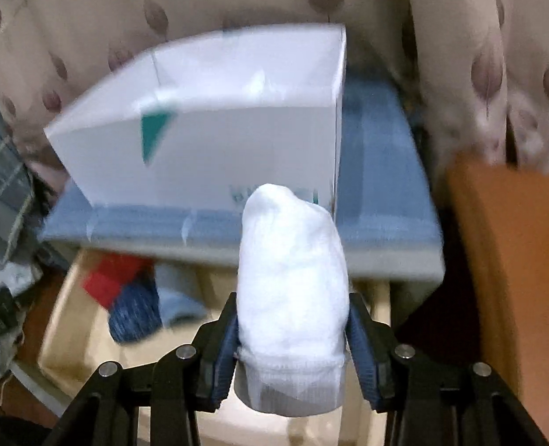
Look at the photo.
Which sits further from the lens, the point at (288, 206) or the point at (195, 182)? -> The point at (195, 182)
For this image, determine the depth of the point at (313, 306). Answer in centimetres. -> 9 cm
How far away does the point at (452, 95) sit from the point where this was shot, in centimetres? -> 26 cm
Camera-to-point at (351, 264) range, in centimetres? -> 20 cm
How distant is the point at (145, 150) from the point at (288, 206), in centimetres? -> 16 cm
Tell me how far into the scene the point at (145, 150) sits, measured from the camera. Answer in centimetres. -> 20 cm
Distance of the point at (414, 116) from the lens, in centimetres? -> 44 cm
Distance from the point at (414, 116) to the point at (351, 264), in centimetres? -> 39 cm
